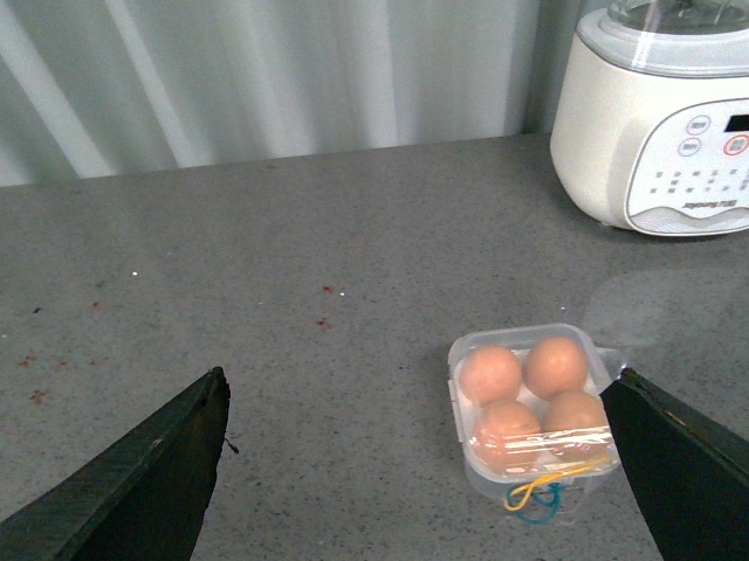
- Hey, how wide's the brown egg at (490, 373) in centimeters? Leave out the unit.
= 4.0
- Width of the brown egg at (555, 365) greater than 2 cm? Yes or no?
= Yes.
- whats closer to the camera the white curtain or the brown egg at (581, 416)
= brown egg
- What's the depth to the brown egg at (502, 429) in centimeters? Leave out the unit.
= 28.2
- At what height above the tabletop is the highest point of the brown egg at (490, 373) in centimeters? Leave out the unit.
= 6.1
